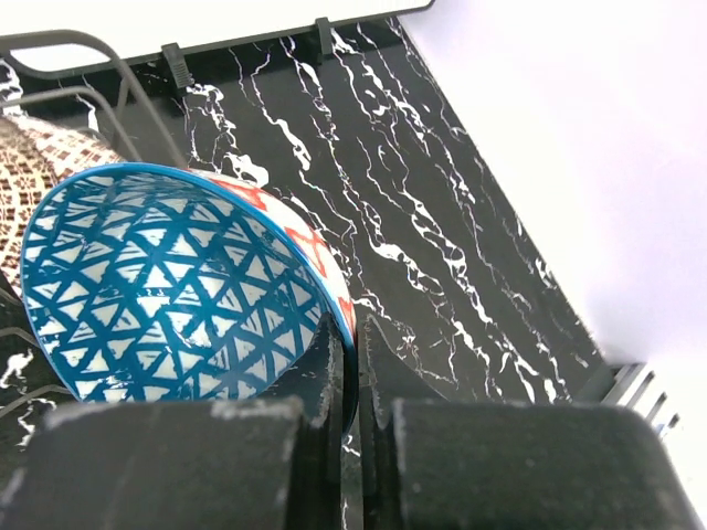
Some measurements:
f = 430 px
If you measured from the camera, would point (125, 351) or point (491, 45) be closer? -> Point (125, 351) is closer.
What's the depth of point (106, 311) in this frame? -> 15.7 cm.
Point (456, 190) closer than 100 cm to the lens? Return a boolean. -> True
